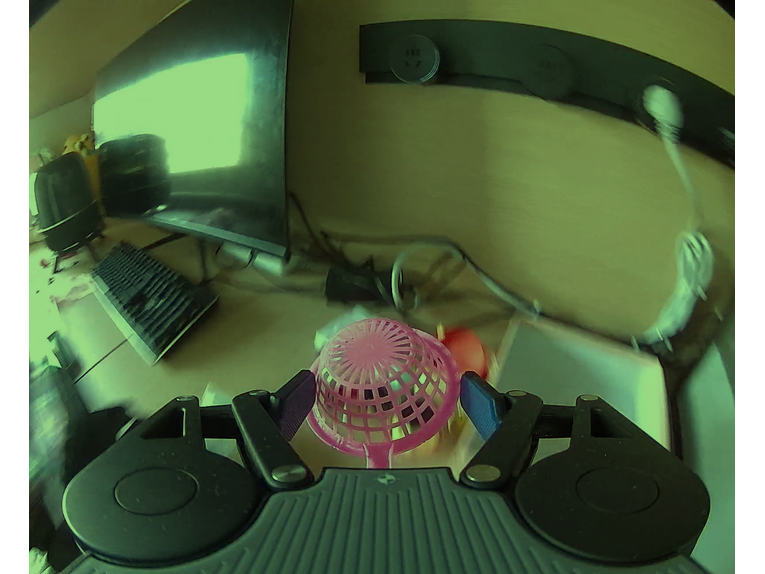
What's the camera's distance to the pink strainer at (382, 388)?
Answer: It's about 119 millimeters away.
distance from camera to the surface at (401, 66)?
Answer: Roughly 292 millimeters from the viewpoint.
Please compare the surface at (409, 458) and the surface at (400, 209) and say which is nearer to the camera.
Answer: The surface at (409, 458), it seems.
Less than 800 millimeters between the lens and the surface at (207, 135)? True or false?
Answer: True.
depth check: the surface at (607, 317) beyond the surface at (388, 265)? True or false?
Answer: False.
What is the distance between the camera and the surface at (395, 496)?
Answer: Its depth is about 52 millimeters.
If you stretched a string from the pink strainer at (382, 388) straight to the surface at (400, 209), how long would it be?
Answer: Just about 358 millimeters.
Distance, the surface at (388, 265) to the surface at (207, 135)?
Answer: It's about 331 millimeters.
